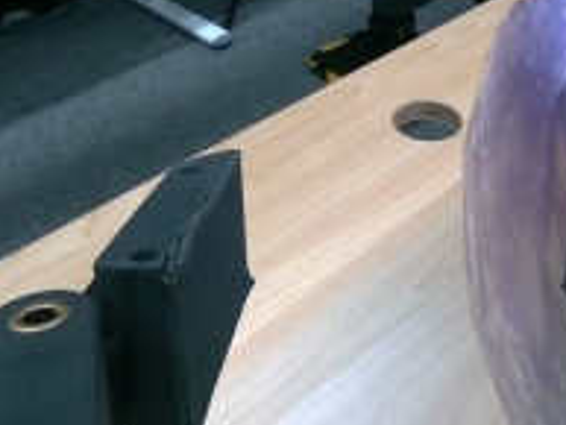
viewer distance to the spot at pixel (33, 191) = 1.44 m
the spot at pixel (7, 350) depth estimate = 0.07 m
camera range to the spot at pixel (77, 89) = 1.73 m
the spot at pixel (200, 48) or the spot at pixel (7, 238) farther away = the spot at pixel (200, 48)
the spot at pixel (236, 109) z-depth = 1.61 m
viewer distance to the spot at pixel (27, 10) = 2.01 m
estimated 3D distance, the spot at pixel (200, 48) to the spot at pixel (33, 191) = 0.65 m
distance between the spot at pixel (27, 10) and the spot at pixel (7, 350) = 2.17 m
